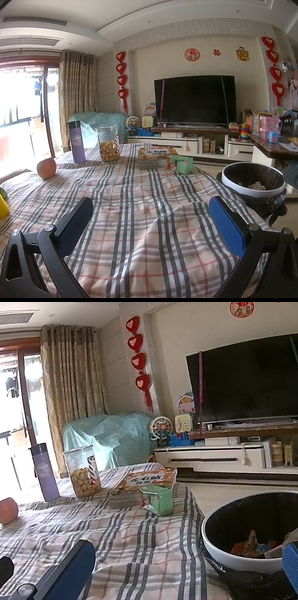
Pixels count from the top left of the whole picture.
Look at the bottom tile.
Input: What distance separates the spot at pixel (195, 366) from the camera, in feet? Answer in a sentence.
Output: The spot at pixel (195, 366) appears at a camera distance of 6.6ft.
Input: Quick one: the spot at pixel (130, 379) or the spot at pixel (279, 571), which is farther out from the camera? Answer in a sentence.
Output: Seen from the camera, of the spot at pixel (279, 571) and the spot at pixel (130, 379) the further one is the spot at pixel (130, 379).
Input: What's the distance from my viewpoint to the spot at pixel (107, 449), in feet? Answer in a sentence.
Output: As far as I can tell, the spot at pixel (107, 449) is 7.0ft from the camera.
Input: Range to the spot at pixel (134, 542), in feet? Answer in a sentence.
Output: The spot at pixel (134, 542) lies at roughly 1.1ft from the camera.
Input: Range to the spot at pixel (173, 515), in feet? Tell me briefly.
Output: The spot at pixel (173, 515) is at a depth of 1.3ft.
Input: What distance is the spot at pixel (163, 424) from the camera at, in feet? Answer in a sentence.
Output: Measured from the camera, the spot at pixel (163, 424) is 7.8ft away.
Input: What's the as-the-crow-flies distance from the spot at pixel (163, 424) to the spot at pixel (107, 449), in feet? Answer in a sentence.
Output: The direct distance between the spot at pixel (163, 424) and the spot at pixel (107, 449) works out to 2.1ft.
Input: Say how far the spot at pixel (130, 379) is from the spot at pixel (173, 515). Measure in feet. Answer in a sentence.
Output: The distance from the spot at pixel (130, 379) to the spot at pixel (173, 515) is 8.7ft.
